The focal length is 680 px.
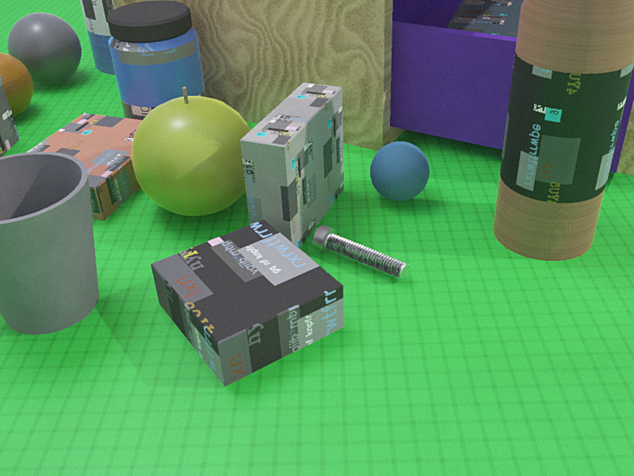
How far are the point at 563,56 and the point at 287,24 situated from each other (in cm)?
23.7

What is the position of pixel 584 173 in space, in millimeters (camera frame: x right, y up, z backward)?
(145, 35, -369)

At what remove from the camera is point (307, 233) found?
428mm

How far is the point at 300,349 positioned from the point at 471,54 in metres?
0.248

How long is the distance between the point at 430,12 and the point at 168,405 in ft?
1.922

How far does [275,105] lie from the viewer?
555 millimetres

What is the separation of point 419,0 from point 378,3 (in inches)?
11.33

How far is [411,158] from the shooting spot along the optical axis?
43.9 cm

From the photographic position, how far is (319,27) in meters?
0.496

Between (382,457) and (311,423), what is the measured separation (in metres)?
0.036

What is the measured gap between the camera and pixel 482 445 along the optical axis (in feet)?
0.968

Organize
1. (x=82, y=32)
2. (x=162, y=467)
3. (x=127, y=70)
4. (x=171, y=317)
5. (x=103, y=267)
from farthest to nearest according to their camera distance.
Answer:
(x=82, y=32) > (x=127, y=70) > (x=103, y=267) > (x=171, y=317) > (x=162, y=467)

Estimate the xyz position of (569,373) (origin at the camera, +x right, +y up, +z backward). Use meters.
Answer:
(0.122, -0.065, -0.328)

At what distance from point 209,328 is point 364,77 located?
0.254 metres

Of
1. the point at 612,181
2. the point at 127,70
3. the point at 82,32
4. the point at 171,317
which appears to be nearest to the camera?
the point at 171,317

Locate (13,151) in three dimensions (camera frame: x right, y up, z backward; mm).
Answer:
(-245, 70, -551)

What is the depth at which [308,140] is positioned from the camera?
40.1 centimetres

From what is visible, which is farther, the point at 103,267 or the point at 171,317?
the point at 103,267

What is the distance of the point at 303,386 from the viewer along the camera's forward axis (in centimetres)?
32.7

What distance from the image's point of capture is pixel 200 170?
1.354ft

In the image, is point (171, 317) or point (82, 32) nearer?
point (171, 317)

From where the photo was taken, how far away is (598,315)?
1.184 feet
